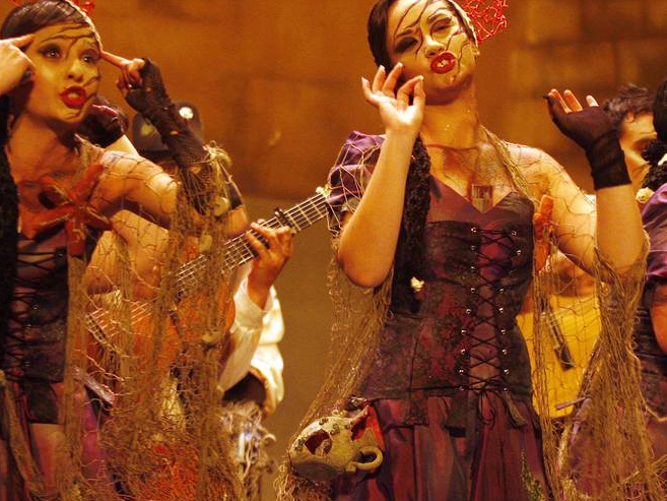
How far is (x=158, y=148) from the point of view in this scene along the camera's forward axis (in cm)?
935

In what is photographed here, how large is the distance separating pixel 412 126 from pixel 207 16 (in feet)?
18.2

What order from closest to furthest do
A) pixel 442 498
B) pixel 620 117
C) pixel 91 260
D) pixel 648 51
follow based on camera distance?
1. pixel 442 498
2. pixel 91 260
3. pixel 620 117
4. pixel 648 51

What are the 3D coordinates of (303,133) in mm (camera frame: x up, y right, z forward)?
(405, -106, 12351)

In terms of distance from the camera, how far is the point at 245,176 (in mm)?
12132

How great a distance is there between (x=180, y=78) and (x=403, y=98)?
5.30 meters

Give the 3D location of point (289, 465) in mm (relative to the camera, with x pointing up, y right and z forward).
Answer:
(-403, -82, 6685)

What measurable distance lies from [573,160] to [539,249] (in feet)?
21.2

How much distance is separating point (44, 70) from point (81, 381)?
60 cm

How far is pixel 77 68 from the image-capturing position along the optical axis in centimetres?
671

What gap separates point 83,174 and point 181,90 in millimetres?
5086

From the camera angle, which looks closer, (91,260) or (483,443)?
(483,443)

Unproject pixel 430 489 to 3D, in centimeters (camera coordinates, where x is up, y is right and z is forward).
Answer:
(-44, 18, 650)

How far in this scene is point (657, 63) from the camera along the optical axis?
13774 millimetres

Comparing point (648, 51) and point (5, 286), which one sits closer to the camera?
point (5, 286)

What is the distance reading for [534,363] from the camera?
7.49 meters

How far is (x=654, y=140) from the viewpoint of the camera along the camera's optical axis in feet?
27.3

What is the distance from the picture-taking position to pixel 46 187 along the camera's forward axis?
679cm

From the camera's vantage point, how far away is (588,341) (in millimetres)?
9641

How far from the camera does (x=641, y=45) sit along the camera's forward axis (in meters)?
13.8

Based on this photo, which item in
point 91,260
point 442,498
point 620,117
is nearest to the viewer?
point 442,498

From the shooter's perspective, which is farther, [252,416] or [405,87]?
[252,416]

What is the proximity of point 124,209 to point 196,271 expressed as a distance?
0.48 metres
